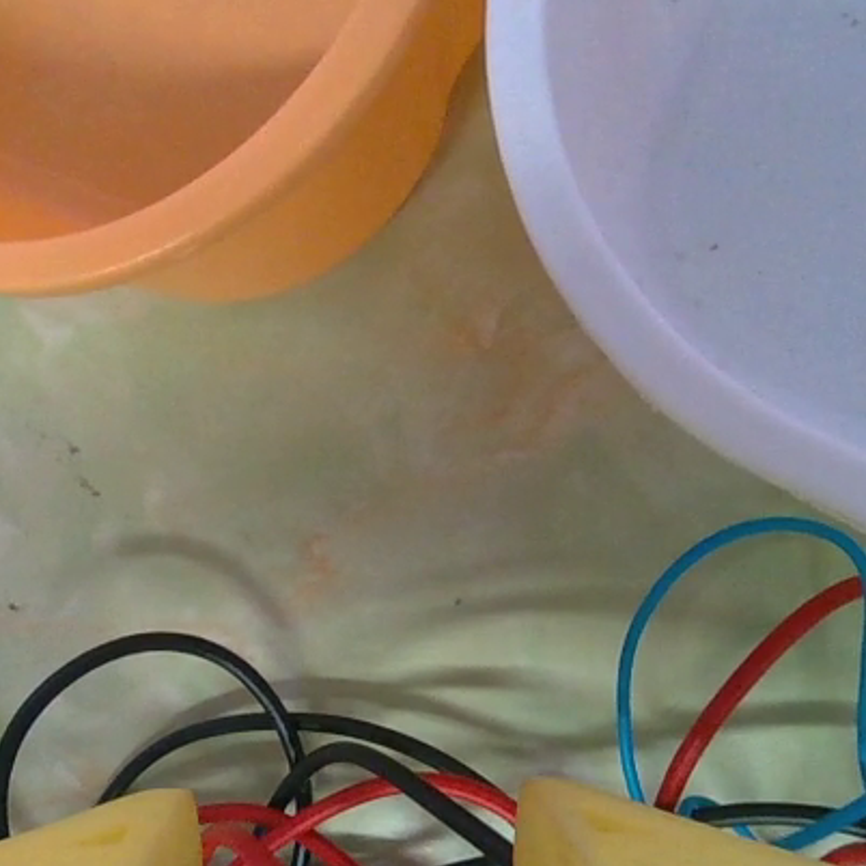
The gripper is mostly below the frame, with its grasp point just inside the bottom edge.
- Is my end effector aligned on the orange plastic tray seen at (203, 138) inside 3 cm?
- no
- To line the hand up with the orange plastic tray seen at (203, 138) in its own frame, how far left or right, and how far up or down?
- 2.7 cm to the left, then 6.7 cm up
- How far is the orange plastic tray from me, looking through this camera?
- 15.4 cm
